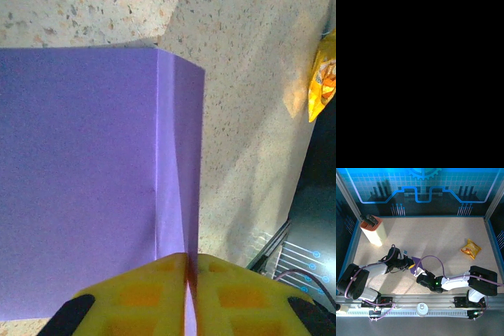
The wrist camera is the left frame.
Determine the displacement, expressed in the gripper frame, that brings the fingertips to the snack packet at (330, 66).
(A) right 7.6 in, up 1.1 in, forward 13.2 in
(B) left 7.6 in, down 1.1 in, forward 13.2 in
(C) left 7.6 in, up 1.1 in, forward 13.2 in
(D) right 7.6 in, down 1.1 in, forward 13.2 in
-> A
